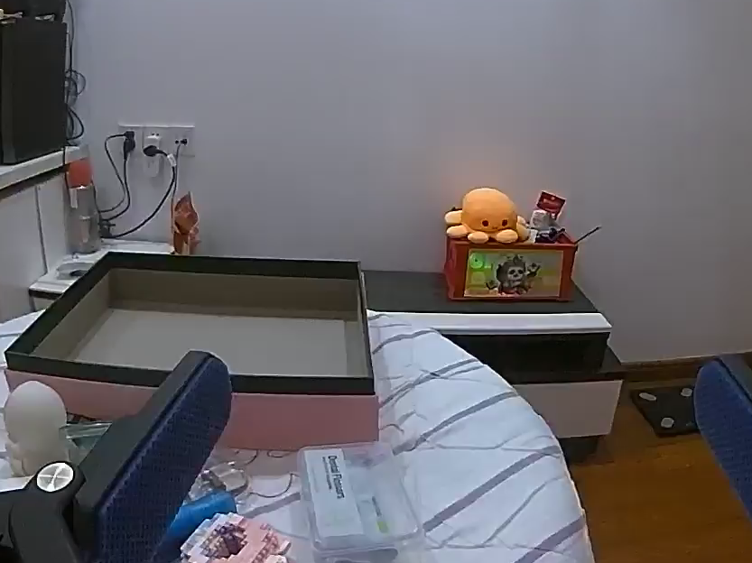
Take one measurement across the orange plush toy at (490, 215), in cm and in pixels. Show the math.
Actual size ≈ 19.1 cm
Edge pixels: (445, 215), (518, 215)
Apparent size = 518 - 445 = 73 px
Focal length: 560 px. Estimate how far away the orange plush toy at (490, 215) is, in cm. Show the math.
Depth = focal length * actual size / apparent size = 560 * 19.1 / 73 = 146.5 cm
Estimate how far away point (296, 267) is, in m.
0.552
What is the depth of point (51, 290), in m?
1.081
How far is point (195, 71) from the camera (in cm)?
138.9
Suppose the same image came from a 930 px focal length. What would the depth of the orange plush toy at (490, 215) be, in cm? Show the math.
Depth = focal length * actual size / apparent size = 930 * 19.1 / 73 = 243.3 cm
